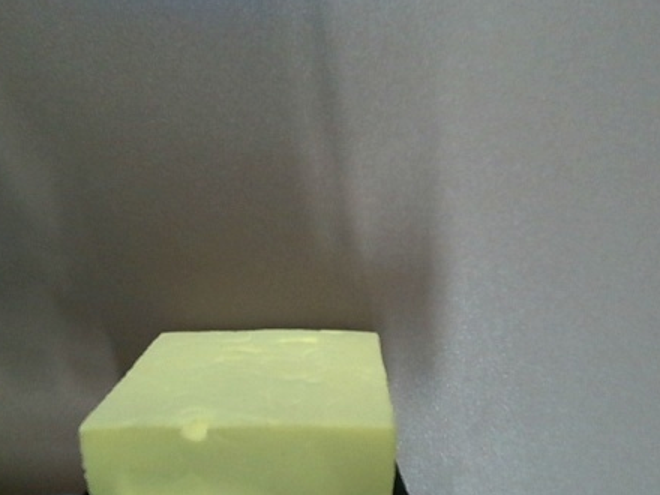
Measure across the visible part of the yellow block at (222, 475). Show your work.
Real size ≈ 6.1 cm
Edge pixels: (86, 475), (392, 475)
Size in the image = 392 - 86 = 306 px
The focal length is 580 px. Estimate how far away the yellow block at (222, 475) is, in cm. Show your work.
Distance = focal length * real size / size in the image = 580 * 6.1 / 306 = 11.6 cm
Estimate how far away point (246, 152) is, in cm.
15.9
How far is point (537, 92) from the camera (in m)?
0.152
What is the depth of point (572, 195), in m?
0.158
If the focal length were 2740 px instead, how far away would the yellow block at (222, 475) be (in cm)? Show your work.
Distance = focal length * real size / size in the image = 2740 * 6.1 / 306 = 54.6 cm
